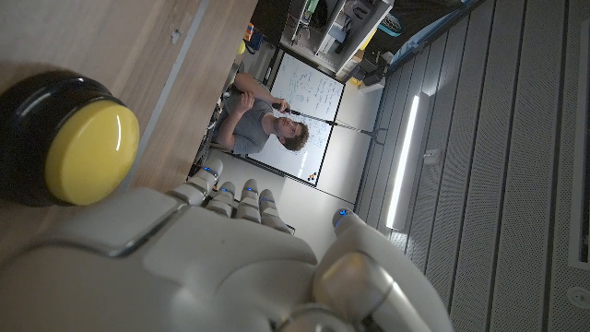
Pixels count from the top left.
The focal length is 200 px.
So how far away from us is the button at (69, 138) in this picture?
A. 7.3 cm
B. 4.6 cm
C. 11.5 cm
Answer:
C
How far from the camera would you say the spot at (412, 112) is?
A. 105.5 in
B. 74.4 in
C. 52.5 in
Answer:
B
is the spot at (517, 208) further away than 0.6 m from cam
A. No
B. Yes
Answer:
B
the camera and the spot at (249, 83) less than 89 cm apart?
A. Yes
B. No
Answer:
B
